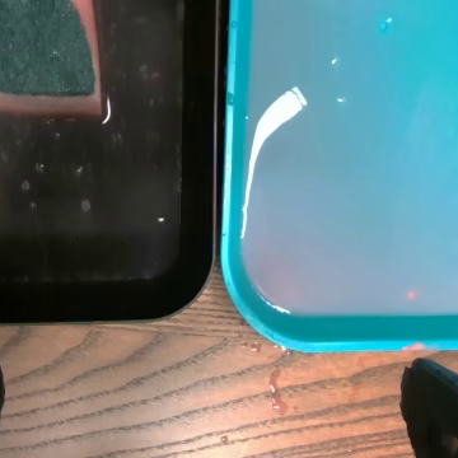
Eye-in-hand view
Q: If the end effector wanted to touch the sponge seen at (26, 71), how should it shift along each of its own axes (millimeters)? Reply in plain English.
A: 63 mm to the left, 59 mm up and 86 mm forward, relative to the hand.
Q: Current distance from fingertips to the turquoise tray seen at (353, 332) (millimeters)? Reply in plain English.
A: I estimate 127 mm.
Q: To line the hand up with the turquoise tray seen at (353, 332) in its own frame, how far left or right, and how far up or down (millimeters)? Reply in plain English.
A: Aligning the claw with the turquoise tray seen at (353, 332) in the tool frame takes 72 mm to the right and 59 mm down.
